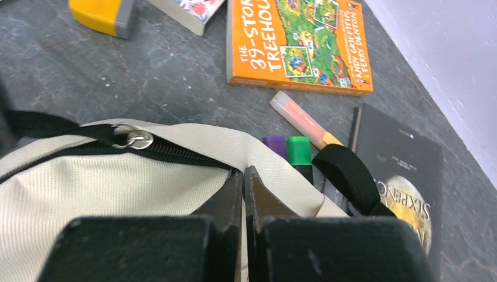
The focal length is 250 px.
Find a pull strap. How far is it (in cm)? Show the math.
Position in the image: (337, 161)
Edge pixels: (344, 196), (369, 172)
Apparent size = sqrt((369 - 344)^2 + (196 - 172)^2) = 35 px
Actual size: about 3.4 cm
Depth = focal length * actual size / apparent size = 250 * 3.4 / 35 = 24.3 cm
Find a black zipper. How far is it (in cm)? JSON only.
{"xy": [163, 151], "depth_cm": 12.8}
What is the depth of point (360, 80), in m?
0.33
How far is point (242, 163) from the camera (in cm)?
14.2
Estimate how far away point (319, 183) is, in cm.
29.1
